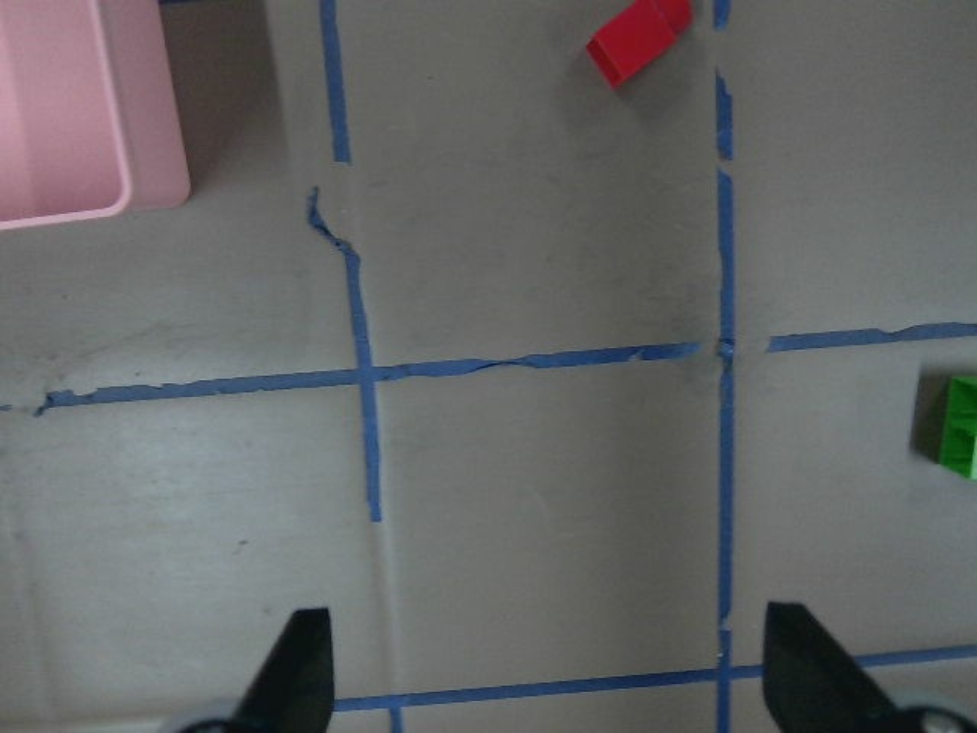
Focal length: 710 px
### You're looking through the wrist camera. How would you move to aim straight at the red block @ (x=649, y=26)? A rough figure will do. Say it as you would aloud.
right: eight centimetres, up: twenty-two centimetres

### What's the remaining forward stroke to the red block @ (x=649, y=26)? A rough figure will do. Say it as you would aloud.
twenty-seven centimetres

